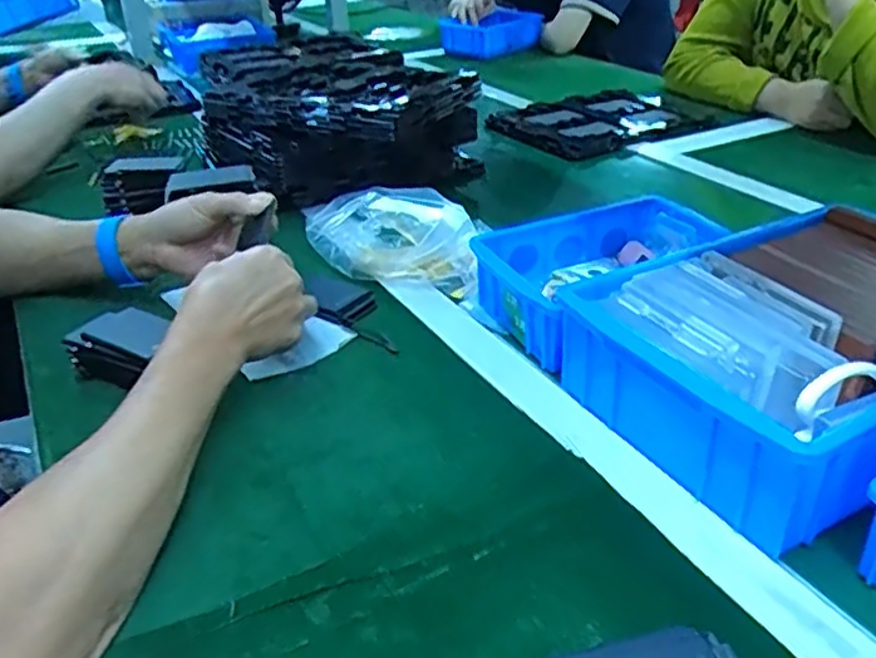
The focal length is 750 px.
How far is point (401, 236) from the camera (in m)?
0.673
